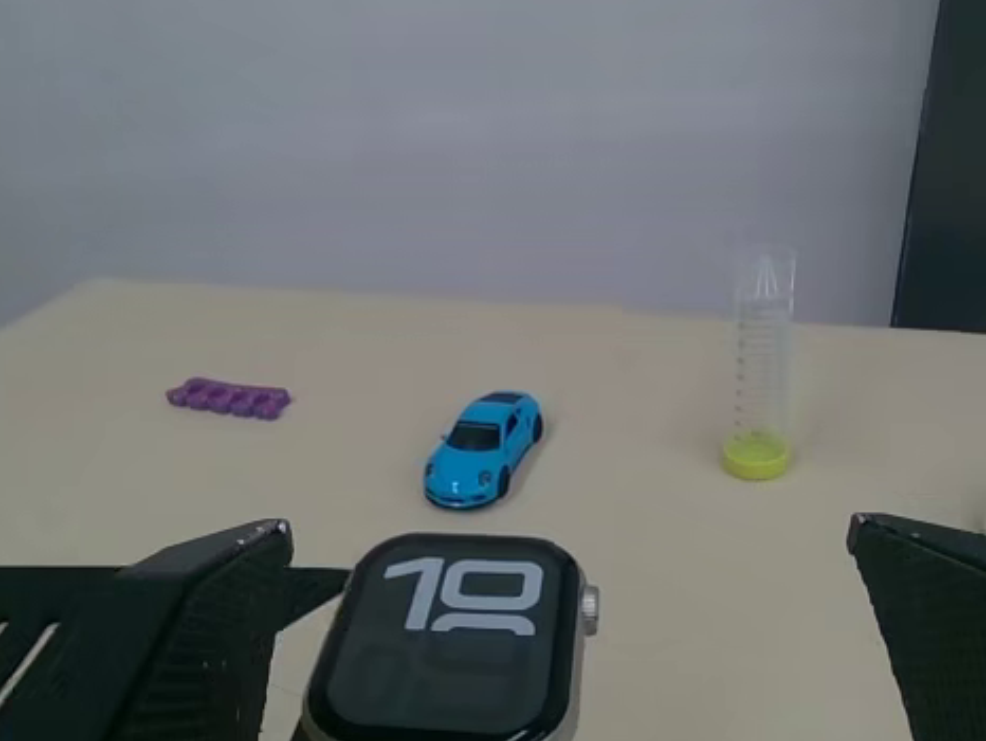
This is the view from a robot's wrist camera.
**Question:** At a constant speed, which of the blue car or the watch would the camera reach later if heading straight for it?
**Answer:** the blue car

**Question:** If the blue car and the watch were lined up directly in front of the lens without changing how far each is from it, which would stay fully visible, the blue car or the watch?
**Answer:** the watch

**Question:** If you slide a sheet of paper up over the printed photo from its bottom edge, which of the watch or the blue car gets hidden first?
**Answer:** the watch

